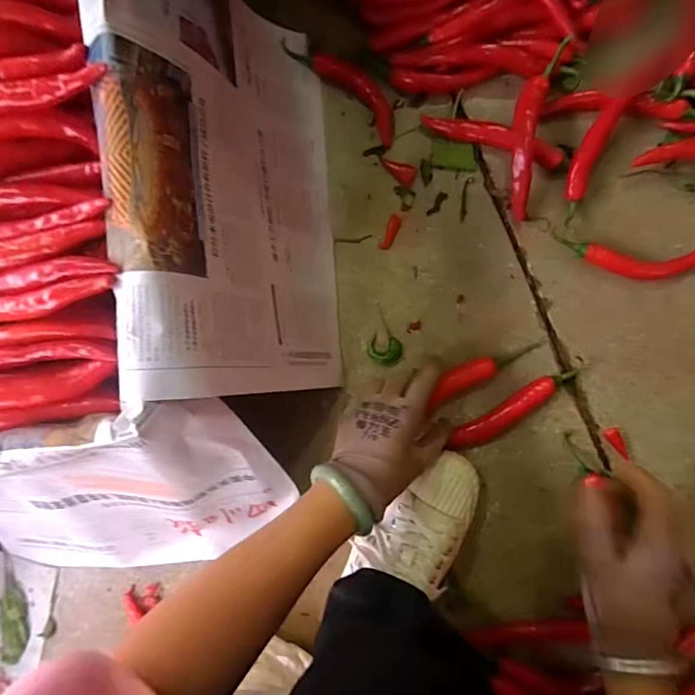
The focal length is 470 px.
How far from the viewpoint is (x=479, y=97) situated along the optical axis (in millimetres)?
481

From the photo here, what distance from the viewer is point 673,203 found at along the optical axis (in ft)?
1.442

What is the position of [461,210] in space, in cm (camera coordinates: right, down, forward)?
(11.6, -14.0, 48.0)

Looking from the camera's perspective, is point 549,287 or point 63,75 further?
point 549,287

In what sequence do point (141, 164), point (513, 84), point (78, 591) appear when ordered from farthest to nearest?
point (78, 591)
point (513, 84)
point (141, 164)

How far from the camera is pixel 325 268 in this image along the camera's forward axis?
19.41 inches

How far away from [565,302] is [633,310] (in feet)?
0.206

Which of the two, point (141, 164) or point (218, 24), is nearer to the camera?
point (141, 164)

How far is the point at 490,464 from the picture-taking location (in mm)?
469

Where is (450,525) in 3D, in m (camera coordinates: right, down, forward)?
(0.096, 0.164, 0.435)

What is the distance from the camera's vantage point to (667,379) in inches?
17.45

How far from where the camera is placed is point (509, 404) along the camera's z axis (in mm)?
458

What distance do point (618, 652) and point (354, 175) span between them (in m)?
0.461

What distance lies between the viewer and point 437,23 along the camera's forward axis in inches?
18.46

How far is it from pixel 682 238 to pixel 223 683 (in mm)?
520

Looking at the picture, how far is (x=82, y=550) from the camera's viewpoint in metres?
0.519

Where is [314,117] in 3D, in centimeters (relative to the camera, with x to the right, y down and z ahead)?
(-3.5, -24.4, 49.9)

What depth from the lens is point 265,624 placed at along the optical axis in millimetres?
321

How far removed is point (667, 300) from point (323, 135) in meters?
0.380

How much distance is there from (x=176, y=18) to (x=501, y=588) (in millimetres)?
578

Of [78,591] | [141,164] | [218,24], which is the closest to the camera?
[141,164]

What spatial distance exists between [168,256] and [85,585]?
439 millimetres

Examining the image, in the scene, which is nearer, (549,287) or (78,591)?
(549,287)
